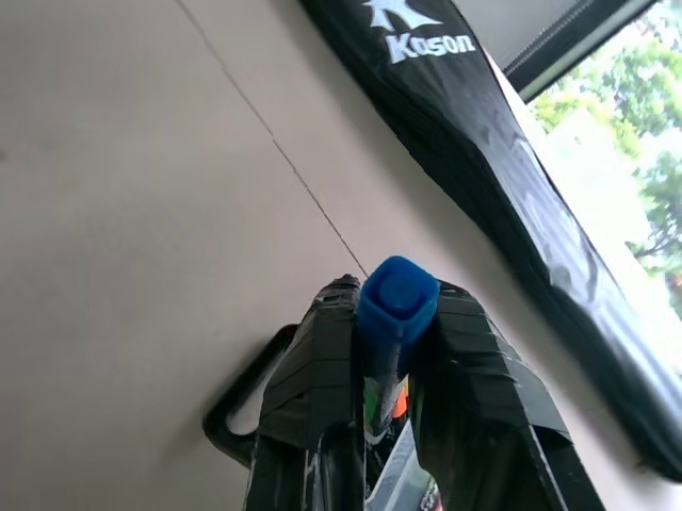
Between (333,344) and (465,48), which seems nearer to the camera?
(333,344)

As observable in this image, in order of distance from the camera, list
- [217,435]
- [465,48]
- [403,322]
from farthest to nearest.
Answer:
[465,48] > [217,435] > [403,322]

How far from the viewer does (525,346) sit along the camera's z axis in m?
0.367

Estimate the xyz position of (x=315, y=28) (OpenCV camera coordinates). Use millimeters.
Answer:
(-19, -210, 385)

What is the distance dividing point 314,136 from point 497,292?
0.688 ft

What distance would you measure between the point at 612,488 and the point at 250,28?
0.495 m

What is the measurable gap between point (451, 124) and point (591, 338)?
0.756ft

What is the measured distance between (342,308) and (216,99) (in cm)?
26.1

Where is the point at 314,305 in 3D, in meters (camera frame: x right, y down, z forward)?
(-0.004, 0.010, 0.084)

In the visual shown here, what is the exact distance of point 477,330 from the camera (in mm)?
72

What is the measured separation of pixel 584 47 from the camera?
767mm

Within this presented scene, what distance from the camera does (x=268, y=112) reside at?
1.037ft

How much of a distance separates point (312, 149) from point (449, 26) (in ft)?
0.901

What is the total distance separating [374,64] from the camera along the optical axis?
37.4 cm

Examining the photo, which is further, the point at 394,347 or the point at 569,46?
the point at 569,46

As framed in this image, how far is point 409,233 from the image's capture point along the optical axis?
0.345 metres

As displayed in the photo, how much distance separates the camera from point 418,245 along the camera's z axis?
13.60 inches

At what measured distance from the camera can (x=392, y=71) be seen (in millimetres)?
374

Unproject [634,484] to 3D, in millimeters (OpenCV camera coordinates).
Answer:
(267, 207, 373)

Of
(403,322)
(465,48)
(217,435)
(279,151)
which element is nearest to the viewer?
(403,322)

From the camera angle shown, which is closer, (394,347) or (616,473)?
(394,347)

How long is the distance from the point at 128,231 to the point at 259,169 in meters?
0.098

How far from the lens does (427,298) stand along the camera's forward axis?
0.071m
